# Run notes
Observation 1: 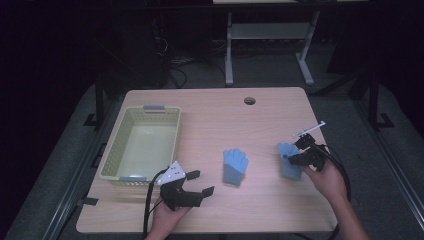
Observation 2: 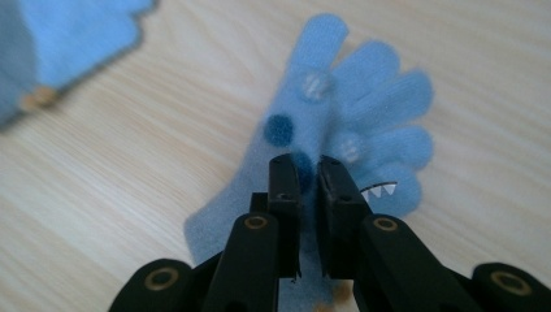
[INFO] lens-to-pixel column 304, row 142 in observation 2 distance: 8.6 centimetres
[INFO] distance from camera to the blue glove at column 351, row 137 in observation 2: 9.3 centimetres
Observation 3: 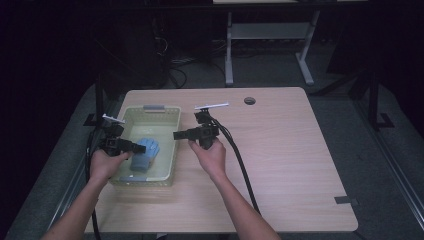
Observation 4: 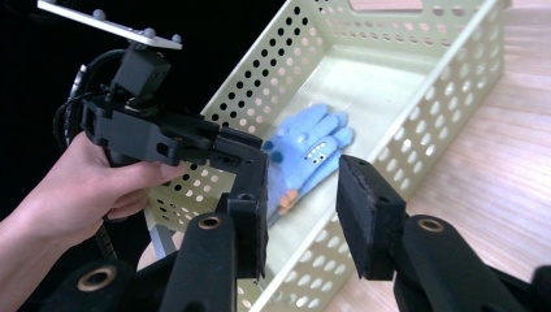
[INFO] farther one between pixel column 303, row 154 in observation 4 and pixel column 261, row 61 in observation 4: Pixel column 261, row 61 in observation 4
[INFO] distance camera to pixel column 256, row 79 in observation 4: 32.7 centimetres
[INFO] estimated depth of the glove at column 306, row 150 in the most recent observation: 26.9 centimetres
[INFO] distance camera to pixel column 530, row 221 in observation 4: 16.3 centimetres
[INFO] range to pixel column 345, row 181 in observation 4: 9.6 centimetres
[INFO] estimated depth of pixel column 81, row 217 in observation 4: 23.5 centimetres
